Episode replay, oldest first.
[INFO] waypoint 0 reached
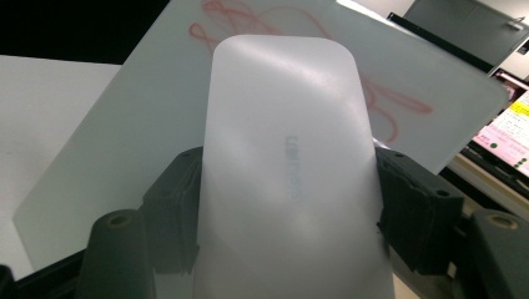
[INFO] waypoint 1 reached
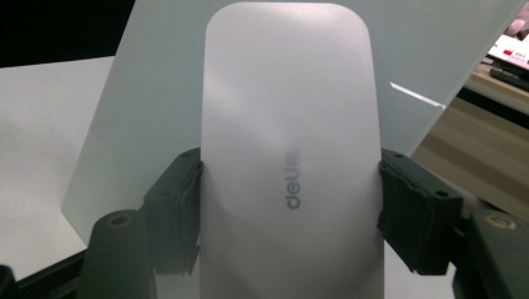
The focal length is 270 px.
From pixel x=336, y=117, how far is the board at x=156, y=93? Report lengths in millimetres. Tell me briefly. About 149 mm apart.
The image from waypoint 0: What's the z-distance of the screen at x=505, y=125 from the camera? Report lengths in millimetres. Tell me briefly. That's 1324 mm.
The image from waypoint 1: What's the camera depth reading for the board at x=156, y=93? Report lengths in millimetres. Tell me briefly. Estimated at 195 mm.
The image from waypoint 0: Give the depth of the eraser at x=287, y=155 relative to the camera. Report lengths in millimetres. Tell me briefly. That's 88 mm.
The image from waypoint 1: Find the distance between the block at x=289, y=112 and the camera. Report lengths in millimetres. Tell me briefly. Looks like 90 mm.
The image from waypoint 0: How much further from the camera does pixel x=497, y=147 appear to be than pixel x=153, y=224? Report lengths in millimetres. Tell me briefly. Estimated 1272 mm.
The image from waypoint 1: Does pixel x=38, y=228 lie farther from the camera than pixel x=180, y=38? yes
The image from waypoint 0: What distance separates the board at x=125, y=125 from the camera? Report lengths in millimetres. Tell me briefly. About 204 mm.
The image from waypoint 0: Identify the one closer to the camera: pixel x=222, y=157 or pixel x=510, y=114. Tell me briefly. Pixel x=222, y=157 is nearer.
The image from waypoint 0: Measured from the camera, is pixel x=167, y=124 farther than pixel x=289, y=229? yes
